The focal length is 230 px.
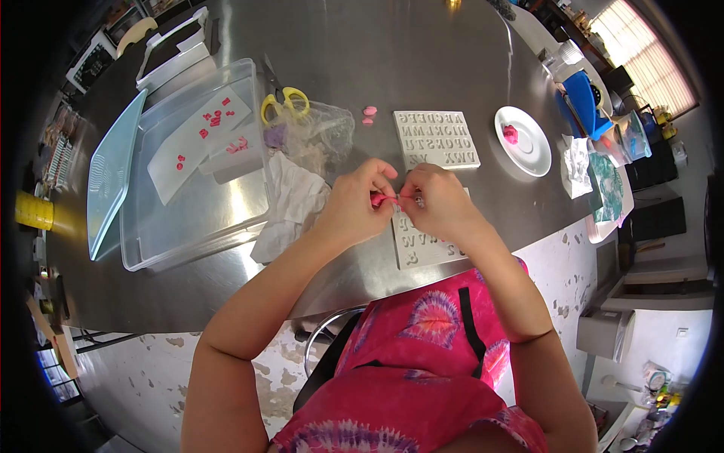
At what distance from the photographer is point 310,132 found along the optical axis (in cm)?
29.5

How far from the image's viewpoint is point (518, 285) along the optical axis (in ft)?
0.766

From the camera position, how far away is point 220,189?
0.286 m

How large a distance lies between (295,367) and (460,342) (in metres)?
0.932

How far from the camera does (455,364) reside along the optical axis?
30.5cm

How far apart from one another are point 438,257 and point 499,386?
1.176 feet

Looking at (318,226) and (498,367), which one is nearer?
(318,226)

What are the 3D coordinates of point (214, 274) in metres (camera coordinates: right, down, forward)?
(-0.219, 0.067, 0.269)

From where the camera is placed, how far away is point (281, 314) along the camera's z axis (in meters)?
0.244

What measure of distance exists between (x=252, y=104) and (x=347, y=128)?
0.174m

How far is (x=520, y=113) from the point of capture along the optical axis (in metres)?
0.358

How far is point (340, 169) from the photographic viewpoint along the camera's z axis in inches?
12.54

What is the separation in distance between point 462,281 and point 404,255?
0.256 meters

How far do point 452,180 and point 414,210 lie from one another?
0.190 feet

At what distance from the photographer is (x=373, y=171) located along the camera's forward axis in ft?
0.841

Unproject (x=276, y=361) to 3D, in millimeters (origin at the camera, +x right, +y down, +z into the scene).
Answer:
(-477, 688, 971)

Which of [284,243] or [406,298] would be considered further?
[406,298]

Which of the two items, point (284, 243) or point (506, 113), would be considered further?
point (506, 113)

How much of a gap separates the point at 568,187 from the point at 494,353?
39.6cm

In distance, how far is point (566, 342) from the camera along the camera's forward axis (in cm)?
118.5

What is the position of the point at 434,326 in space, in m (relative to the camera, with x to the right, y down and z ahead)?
(0.121, 0.184, 0.391)
